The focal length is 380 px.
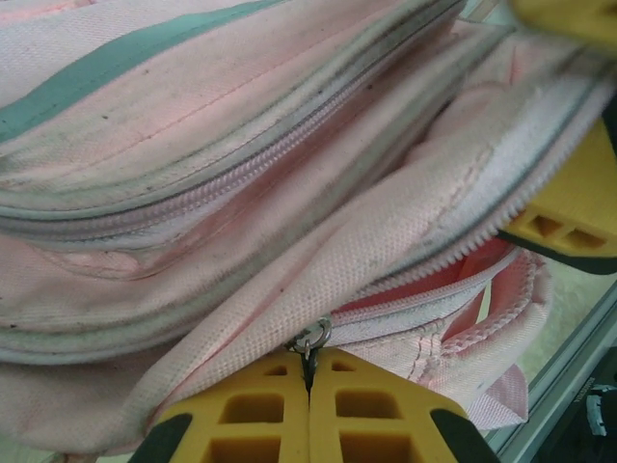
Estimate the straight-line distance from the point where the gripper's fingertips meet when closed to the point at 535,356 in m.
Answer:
0.35

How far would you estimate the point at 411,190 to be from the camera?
7.6 cm

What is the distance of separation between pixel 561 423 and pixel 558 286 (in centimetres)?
15.0

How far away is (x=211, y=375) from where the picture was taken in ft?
0.23

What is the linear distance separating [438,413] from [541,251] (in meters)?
0.08

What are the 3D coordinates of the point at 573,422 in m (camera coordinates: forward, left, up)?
(0.340, -0.246, -0.177)

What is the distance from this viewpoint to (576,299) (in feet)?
1.39

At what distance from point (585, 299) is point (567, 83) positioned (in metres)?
0.46

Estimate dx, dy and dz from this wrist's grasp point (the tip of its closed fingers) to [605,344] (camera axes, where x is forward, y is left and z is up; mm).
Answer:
(321, -335, -95)

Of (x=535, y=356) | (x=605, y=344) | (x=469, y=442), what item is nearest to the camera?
(x=469, y=442)

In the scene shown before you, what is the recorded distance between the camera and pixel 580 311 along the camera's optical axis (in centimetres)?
41.8

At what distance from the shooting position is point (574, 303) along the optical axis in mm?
419

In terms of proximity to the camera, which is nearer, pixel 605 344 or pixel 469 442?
pixel 469 442

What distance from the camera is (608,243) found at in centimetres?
10.3

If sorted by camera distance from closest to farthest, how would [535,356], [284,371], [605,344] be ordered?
1. [284,371]
2. [535,356]
3. [605,344]

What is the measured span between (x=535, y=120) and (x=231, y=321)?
0.251ft

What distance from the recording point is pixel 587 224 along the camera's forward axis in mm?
101

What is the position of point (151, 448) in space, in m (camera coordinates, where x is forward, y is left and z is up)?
(0.055, 0.023, -0.033)

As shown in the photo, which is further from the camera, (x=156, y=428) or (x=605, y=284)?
(x=605, y=284)

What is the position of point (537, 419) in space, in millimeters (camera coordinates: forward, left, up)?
(330, -207, -169)

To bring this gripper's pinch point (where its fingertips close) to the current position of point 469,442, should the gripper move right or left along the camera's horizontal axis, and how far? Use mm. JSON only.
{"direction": "right", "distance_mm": 23}

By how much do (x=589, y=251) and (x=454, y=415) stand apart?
0.08m

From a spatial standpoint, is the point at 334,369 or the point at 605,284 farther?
the point at 605,284

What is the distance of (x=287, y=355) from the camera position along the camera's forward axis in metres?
0.09

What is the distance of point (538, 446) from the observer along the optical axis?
0.32 meters

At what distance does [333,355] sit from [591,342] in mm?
454

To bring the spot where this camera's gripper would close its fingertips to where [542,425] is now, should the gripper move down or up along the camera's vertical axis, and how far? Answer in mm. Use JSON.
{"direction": "down", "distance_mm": 140}
